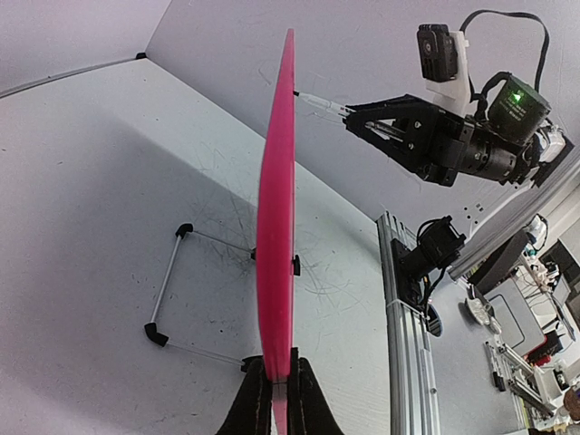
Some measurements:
<question>Could you tell me how far apart the spot at (535,236) and the spot at (101,380) really are? No need to be exact.</question>
<answer>Approx. 2747 millimetres</answer>
<question>quick check: the spot at (82,241) or the spot at (372,413) closer to cam?</question>
<answer>The spot at (82,241)</answer>
<question>Figure out whether the spot at (81,102) or the spot at (514,96) is nearer the camera.</question>
<answer>The spot at (514,96)</answer>
<question>which one closer to camera, the spot at (249,328) or the spot at (535,236)?</question>
<answer>The spot at (249,328)</answer>
<question>Calculate the distance from the spot at (82,241) to the spot at (514,96). No need to be exact.</question>
<answer>Approx. 451 millimetres</answer>
<question>For this image, determine the depth of the spot at (101,380). No need to be exact.</question>
<answer>Approx. 194 millimetres</answer>
<question>Give an estimate of the distance between the spot at (249,328) and the spot at (372,413). No need to be exact.</question>
<answer>Approx. 201 millimetres</answer>
